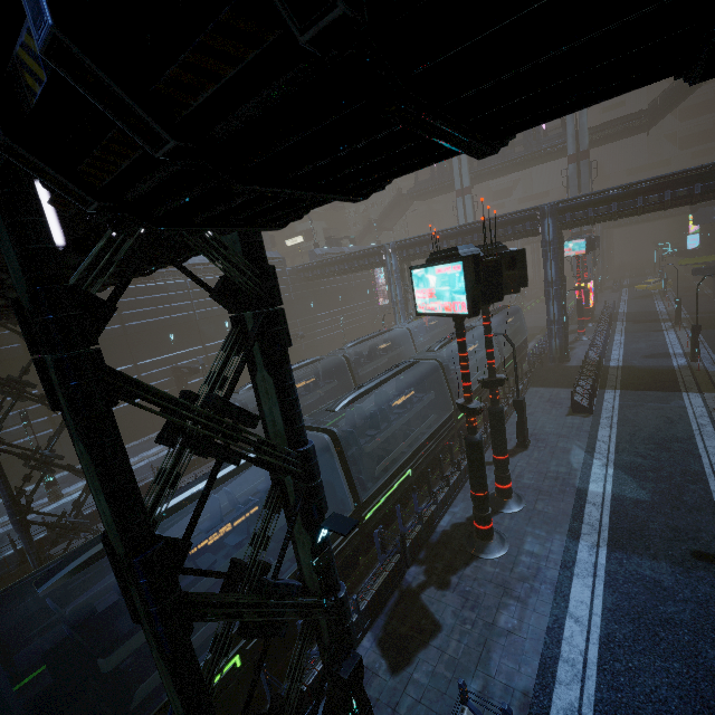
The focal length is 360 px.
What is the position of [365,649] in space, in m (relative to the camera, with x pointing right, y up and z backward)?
(0.22, -7.57, -9.26)

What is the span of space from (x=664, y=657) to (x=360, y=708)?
22.3 ft

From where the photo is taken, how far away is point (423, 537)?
1238 centimetres

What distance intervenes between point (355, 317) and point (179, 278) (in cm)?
2481

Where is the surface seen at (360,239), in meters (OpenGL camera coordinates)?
(0.51, 21.49, -65.19)

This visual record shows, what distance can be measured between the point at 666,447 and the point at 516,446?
590cm

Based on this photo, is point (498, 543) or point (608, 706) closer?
point (608, 706)

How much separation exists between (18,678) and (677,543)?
20.4m

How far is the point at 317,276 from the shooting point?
41031 millimetres

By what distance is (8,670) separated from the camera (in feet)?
35.8

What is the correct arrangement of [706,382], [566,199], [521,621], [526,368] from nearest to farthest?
[521,621], [706,382], [566,199], [526,368]

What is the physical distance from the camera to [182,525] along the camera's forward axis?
1662cm

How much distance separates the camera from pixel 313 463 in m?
6.05

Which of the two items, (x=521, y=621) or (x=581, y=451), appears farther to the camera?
(x=581, y=451)

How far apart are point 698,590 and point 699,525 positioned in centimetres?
280

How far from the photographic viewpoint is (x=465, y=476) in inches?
608

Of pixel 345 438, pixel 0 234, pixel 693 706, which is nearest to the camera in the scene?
pixel 0 234

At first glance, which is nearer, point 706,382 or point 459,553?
point 459,553

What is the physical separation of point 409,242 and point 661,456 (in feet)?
80.2

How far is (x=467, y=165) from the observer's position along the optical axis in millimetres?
49906

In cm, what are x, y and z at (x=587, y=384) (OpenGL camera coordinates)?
(1423, -170, -2216)

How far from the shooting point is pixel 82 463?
163 inches

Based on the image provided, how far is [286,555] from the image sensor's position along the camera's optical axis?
31.6ft
